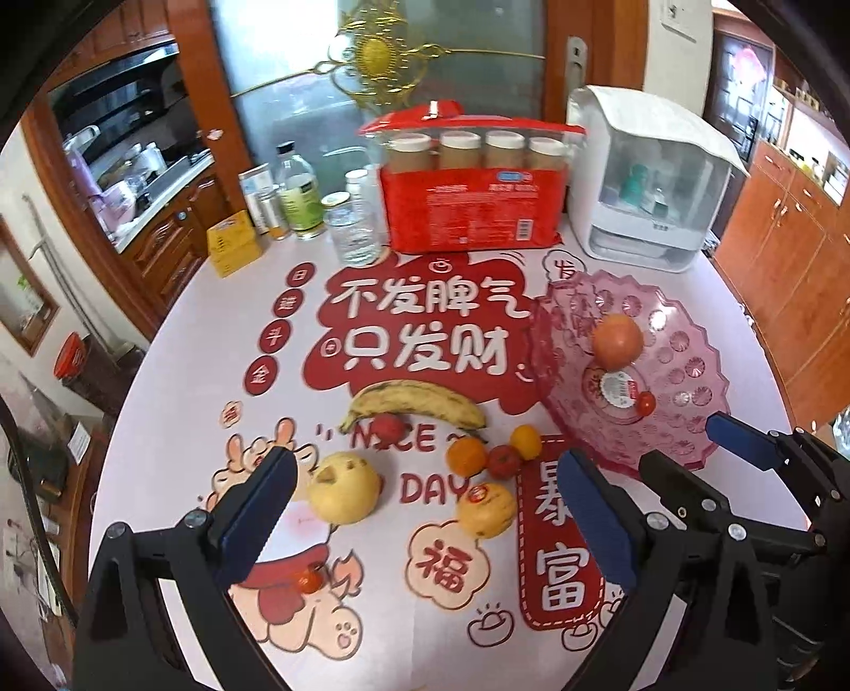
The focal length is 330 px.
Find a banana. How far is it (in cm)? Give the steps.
Pixel: (438, 402)
Edge pixels: (349, 407), (475, 404)
Size in pixels = sqrt((475 - 349)^2 + (407 - 404)^2) = 126 px
True size ≈ 13.4 cm
Depth = focal length * true size / size in pixels = 330 * 13.4 / 126 = 35.1 cm
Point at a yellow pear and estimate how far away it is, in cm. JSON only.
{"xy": [343, 490], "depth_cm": 26.1}
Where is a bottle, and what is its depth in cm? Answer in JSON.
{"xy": [296, 180], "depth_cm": 50.2}
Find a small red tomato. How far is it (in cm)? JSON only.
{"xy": [644, 404], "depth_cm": 31.6}
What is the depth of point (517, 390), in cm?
36.9
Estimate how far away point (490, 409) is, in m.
0.359
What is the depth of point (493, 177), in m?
0.402
